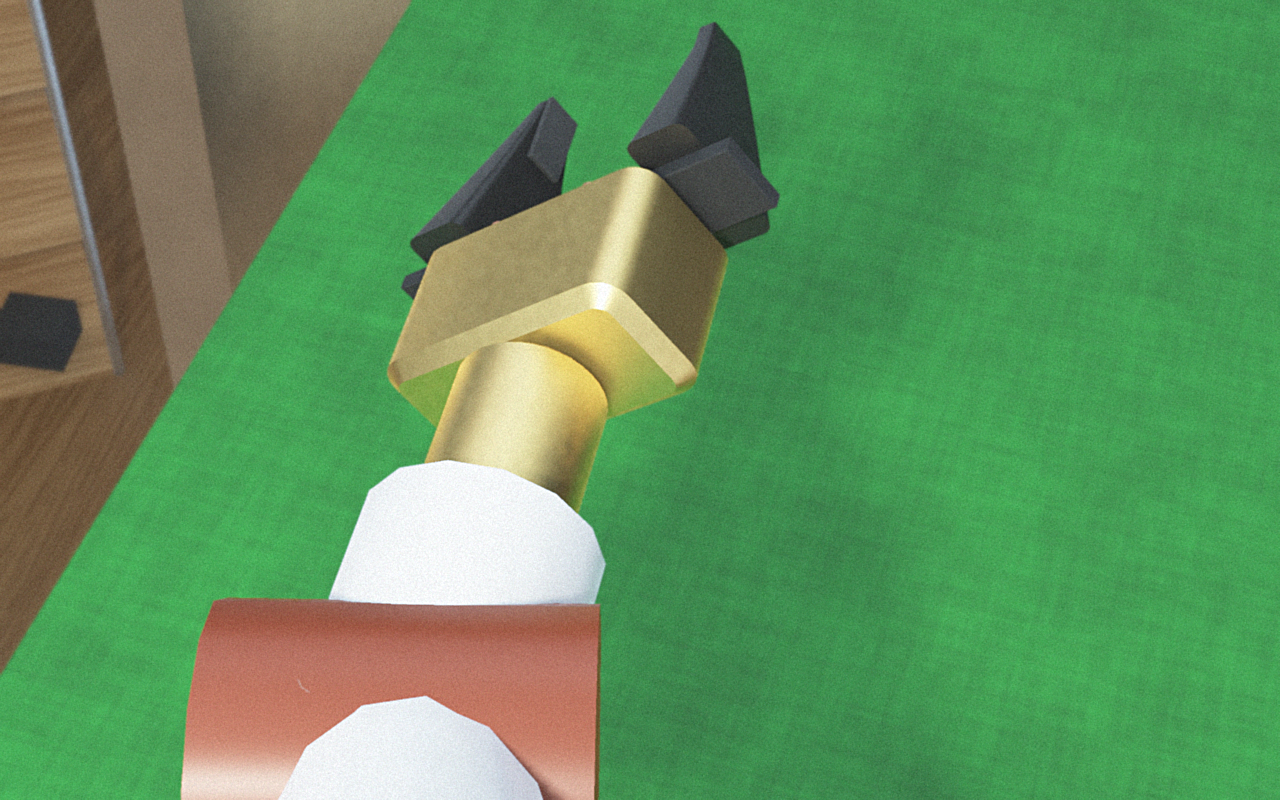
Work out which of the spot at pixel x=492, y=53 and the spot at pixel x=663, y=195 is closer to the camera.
spot at pixel x=663, y=195
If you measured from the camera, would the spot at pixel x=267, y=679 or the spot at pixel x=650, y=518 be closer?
spot at pixel x=267, y=679
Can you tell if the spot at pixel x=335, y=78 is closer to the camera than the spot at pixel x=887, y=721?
No
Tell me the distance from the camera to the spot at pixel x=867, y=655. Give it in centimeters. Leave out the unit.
94.4
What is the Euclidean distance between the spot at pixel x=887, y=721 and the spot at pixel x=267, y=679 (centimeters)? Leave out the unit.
46.2
